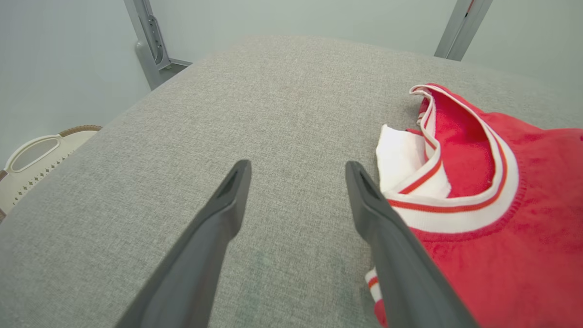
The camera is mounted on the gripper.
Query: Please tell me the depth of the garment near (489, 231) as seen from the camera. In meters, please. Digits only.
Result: 0.126
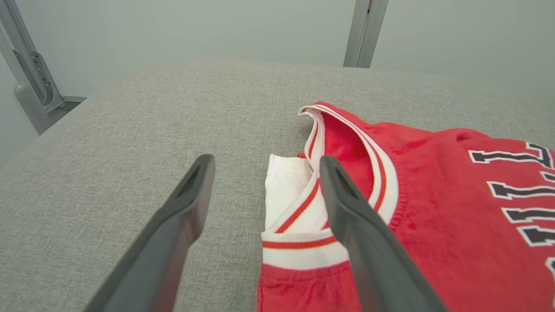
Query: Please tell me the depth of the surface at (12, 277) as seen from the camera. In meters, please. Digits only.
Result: 0.152
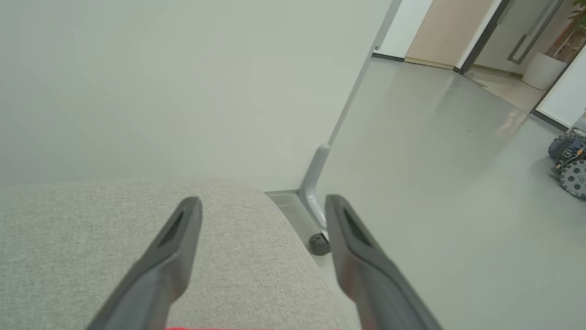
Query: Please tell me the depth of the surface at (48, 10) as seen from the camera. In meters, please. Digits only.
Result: 0.425
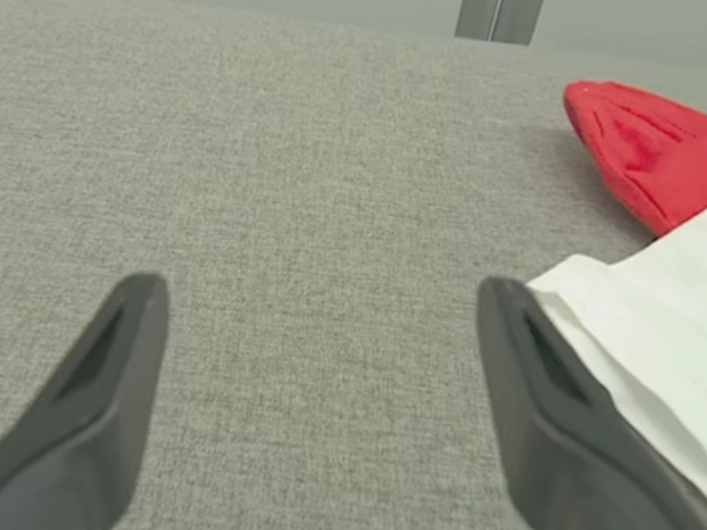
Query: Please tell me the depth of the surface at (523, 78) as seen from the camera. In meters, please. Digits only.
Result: 0.377
